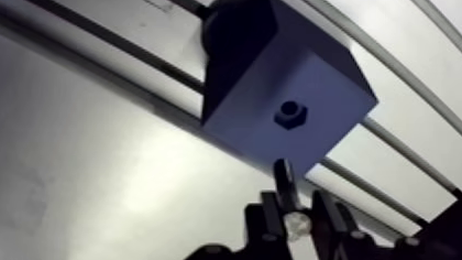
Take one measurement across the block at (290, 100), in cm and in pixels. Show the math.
Physical size ≈ 11.0 cm
Endpoints: (202, 36), (342, 138)
Size in pixels = sqrt((342 - 202)^2 + (138 - 36)^2) = 173 px
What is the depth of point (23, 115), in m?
0.306
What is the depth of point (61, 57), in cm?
27.9
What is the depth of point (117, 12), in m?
0.266
